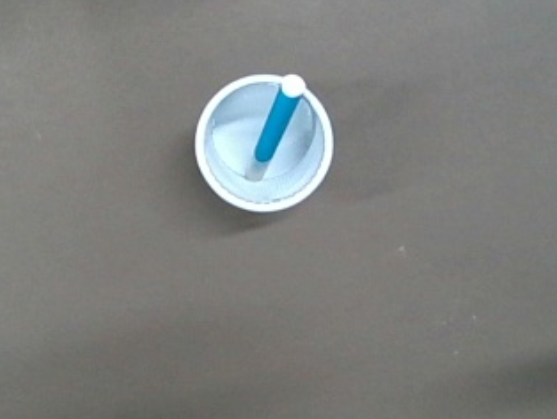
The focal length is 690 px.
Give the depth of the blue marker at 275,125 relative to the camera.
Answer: 0.465 m
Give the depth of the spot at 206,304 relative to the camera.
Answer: 0.575 m
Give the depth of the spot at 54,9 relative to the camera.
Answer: 0.533 m
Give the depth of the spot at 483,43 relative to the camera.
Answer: 0.549 m
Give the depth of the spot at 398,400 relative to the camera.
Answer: 0.595 m
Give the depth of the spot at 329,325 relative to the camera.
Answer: 0.582 m
